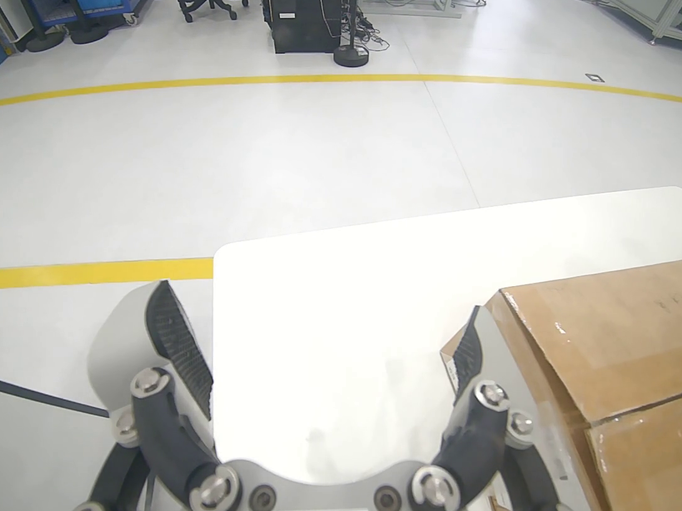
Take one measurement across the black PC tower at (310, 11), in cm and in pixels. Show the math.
Actual size ≈ 46.8 cm
Opposite edges: (270, 11), (341, 11)
Apparent size = 341 - 270 = 71 px
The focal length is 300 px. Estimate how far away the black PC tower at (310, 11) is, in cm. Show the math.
Depth = focal length · actual size / apparent size = 300 · 46.8 / 71 = 197.7 cm
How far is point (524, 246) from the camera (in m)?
0.485
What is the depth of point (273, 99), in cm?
178.7
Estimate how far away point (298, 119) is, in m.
1.693
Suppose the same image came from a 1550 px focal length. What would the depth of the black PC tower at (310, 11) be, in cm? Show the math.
Depth = focal length · actual size / apparent size = 1550 · 46.8 / 71 = 1021.7 cm
